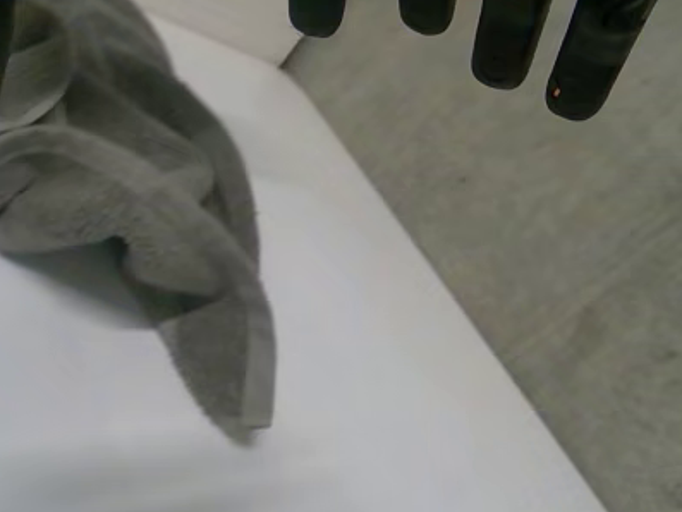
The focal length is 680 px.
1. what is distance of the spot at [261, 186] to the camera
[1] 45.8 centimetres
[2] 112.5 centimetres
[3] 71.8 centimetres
3
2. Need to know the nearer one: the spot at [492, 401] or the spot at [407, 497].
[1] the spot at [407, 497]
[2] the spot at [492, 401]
1
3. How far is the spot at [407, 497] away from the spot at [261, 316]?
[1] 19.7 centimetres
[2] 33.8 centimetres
1
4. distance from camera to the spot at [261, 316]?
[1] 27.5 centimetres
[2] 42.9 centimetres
2
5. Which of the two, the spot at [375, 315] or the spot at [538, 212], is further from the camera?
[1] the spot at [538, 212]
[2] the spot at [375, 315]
1
